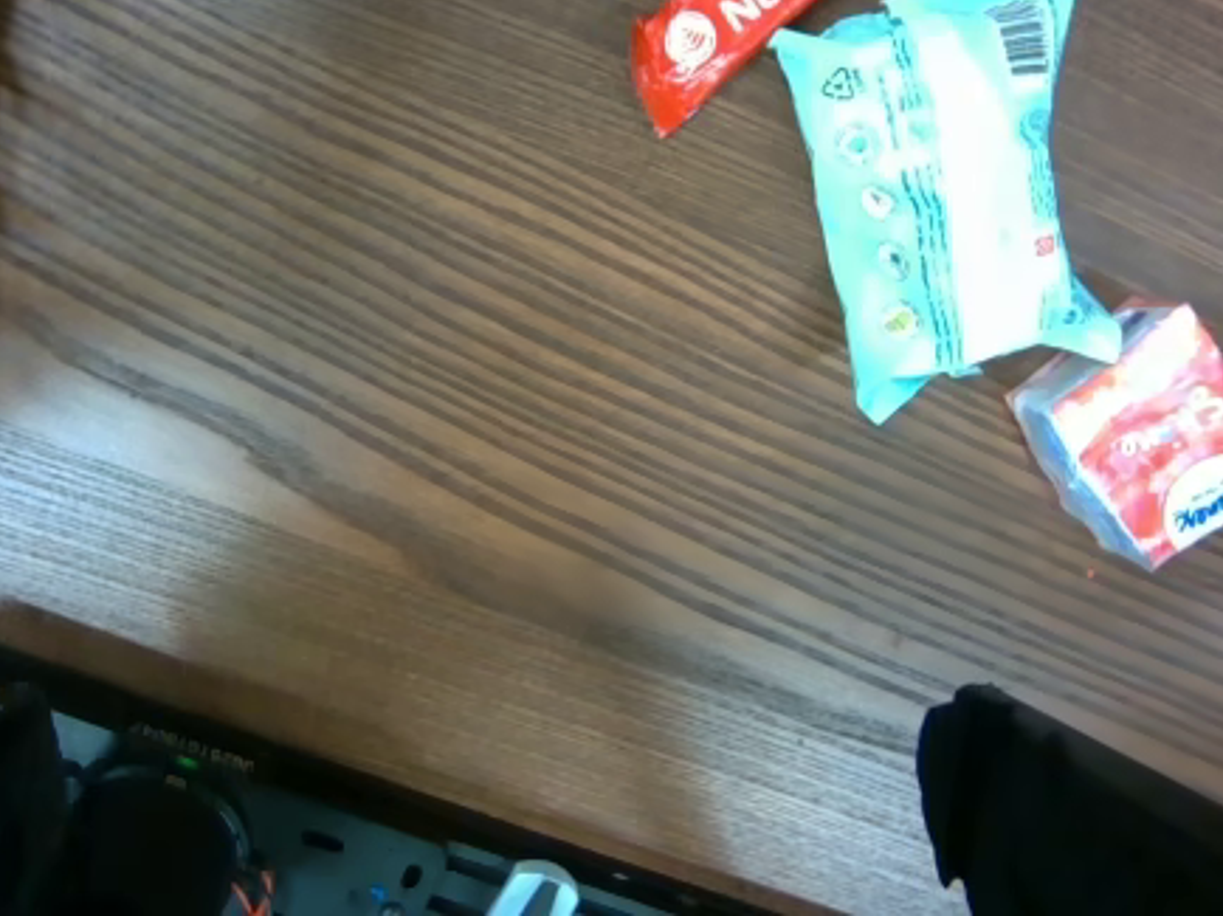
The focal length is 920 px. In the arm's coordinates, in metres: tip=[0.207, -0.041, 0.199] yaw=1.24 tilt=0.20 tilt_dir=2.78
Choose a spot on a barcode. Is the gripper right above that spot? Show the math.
Barcode: pixel (1018, 15)
Where the gripper would land: (499, 347)
Gap right in the picture ≈ 0.139 m
Gap up in the picture ≈ 0.100 m
Picture right, in the arm's axes = (cos(yaw), sin(yaw)) = (cos(1.24), sin(1.24)) = (0.325, 0.946)
Picture up, in the arm's axes = (-sin(yaw), cos(yaw)) = (-0.946, 0.325)
Move = gap right × picture right + gap up × picture up = 0.139 × (0.325, 0.946) + 0.100 × (-0.946, 0.325) = (-0.049, 0.164) m
New position = tip + move = (0.207, -0.041) + (-0.049, 0.164) = (0.158, 0.123) m
Distance to move = √((-0.049)² + 0.164²) = 0.171 m
Lined up (within 0.02 m)? 0.171 ≥ 0.02, so no
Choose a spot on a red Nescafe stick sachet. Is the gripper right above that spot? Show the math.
Red Nescafe stick sachet: pixel (711, 29)
Where the gripper would land: (499, 347)
Gap right in the picture ≈ 0.061 m
Gap up in the picture ≈ 0.098 m
Picture right, in the arm's axes = (cos(yaw), sin(yaw)) = (cos(1.24), sin(1.24)) = (0.325, 0.946)
Picture up, in the arm's axes = (-sin(yaw), cos(yaw)) = (-0.946, 0.325)
Move = gap right × picture right + gap up × picture up = 0.061 × (0.325, 0.946) + 0.098 × (-0.946, 0.325) = (-0.073, 0.090) m
New position = tip + move = (0.207, -0.041) + (-0.073, 0.090) = (0.134, 0.049) m
Distance to move = √((-0.073)² + 0.090²) = 0.116 m
Lined up (within 0.02 m)? 0.116 ≥ 0.02, so no
